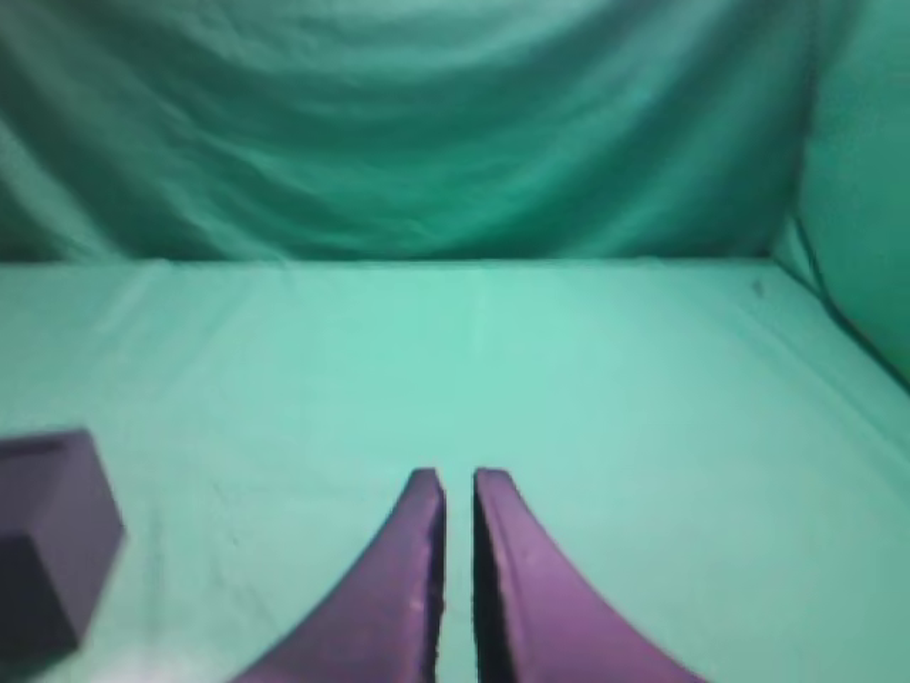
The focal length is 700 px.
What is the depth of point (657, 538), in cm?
39.9
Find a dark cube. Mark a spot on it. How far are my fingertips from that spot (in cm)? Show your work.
Where the fingertips would meet: pixel (451, 462), depth ~ 12.1 cm
Dark cube: pixel (61, 527), depth ~ 33.4 cm
Forward = object depth - fingertip depth = 33.4 - 12.1 = 21.3 cm
Right of the fingertips ~ -18.7 cm
Down from the fingertips ~ 7.5 cm
Straight-line distance = sqrt(forward**2 + right**2 + down**2) = sqrt(21.3**2 + (-18.7)**2 + 7.5**2) = 29.3 cm
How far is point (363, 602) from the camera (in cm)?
7.6
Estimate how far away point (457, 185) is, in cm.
76.2
